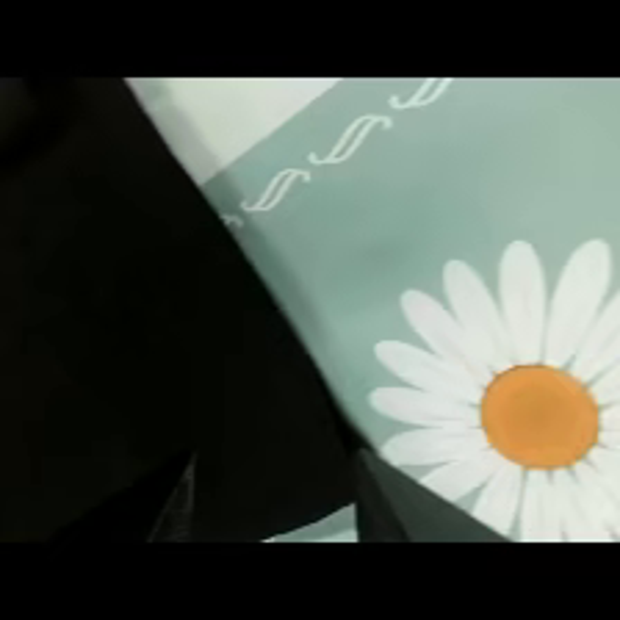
Prompt: I'm trying to tell which is farther from the camera, the surface at (339, 474) or the surface at (574, 231).
Response: surface at (339, 474)

Prompt: I'm trying to tell which is farther from the camera, the surface at (538, 518) or the surface at (76, 170).
Response: surface at (76, 170)

Prompt: What depth does the camera see the surface at (435, 372) at? In inches, please. A rough figure will do. Digits only.
Response: 9

Prompt: What's the depth to the surface at (588, 452)? In inches, please. A rough figure will do. Digits only.
Response: 8

Prompt: Judge whether the surface at (419, 416) lies more than 4.8 in away from the camera. Yes or no?
Response: Yes.

